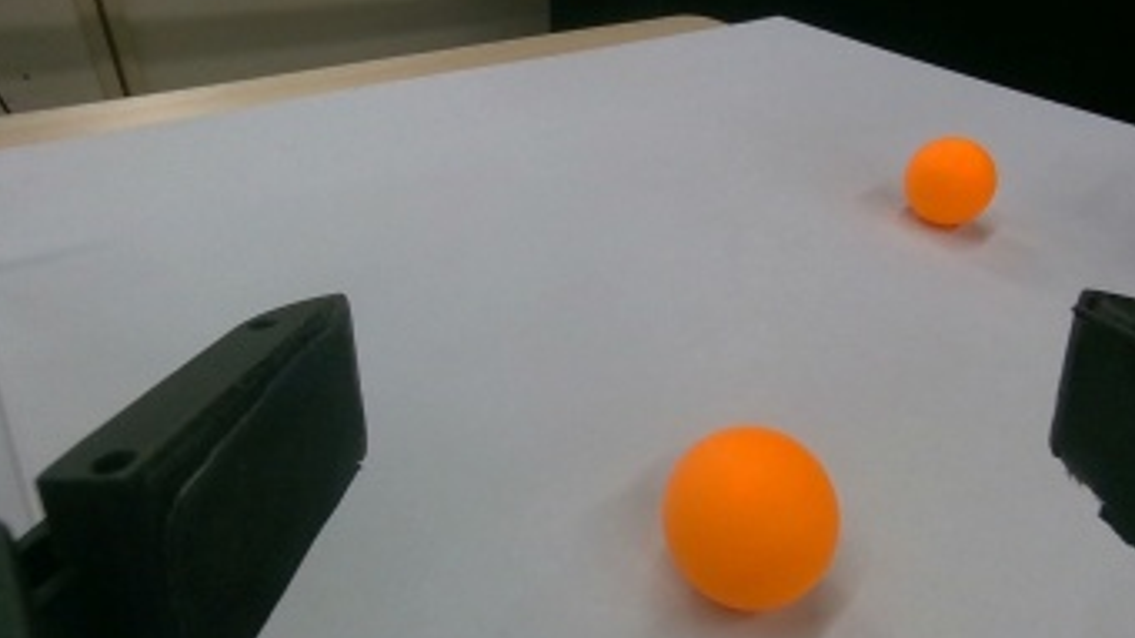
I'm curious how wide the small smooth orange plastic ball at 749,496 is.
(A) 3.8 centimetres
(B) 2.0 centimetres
A
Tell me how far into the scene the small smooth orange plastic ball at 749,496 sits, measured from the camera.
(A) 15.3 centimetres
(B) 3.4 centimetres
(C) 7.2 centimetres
A
